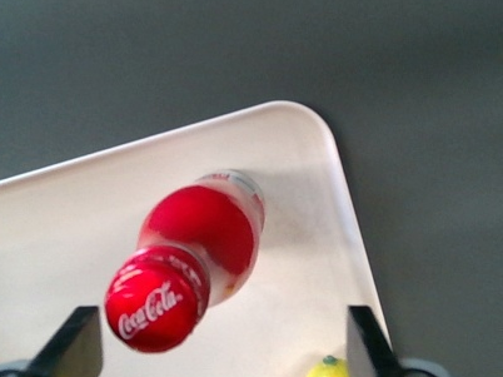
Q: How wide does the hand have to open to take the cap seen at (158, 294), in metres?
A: 0.033 m
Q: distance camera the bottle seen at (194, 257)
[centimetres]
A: 16.1 cm
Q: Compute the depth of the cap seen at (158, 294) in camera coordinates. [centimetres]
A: 14.5 cm
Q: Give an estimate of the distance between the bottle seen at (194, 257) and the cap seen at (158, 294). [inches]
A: 0.8 in
